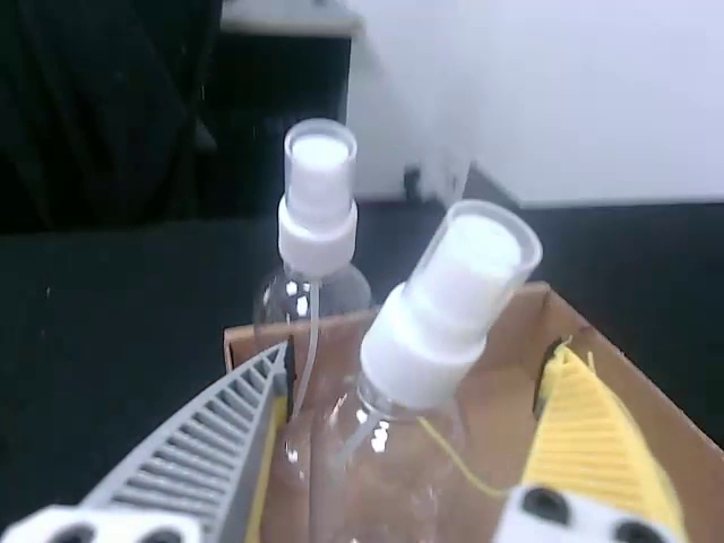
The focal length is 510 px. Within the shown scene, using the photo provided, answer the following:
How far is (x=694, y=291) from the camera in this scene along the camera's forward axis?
0.37m

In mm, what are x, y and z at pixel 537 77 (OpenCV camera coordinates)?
(412, -409, 1128)

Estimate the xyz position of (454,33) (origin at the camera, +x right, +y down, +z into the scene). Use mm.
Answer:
(291, -642, 1431)

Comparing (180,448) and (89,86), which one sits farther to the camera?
(89,86)

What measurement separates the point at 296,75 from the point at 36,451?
1.43 metres

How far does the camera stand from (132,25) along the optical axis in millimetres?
511

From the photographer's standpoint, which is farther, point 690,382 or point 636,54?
point 636,54

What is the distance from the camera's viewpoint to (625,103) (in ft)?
3.02

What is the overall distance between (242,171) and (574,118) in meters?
0.83

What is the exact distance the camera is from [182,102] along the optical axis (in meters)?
0.58

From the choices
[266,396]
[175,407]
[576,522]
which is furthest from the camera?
[175,407]

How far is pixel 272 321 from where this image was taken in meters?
0.17

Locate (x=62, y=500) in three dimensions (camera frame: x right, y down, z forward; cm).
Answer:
(-11.4, 9.4, 20.6)

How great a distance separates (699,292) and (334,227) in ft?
1.14

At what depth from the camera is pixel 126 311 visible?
30.2 centimetres

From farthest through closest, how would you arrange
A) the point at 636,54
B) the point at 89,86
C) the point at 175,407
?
the point at 636,54 > the point at 89,86 > the point at 175,407

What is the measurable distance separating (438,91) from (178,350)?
1428 mm

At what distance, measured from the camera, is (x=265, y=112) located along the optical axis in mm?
1501

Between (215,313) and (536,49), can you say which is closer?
(215,313)

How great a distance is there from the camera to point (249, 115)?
1473 millimetres

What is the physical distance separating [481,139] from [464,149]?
0.284 ft

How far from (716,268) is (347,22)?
4.291 ft

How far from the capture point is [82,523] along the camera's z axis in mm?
69
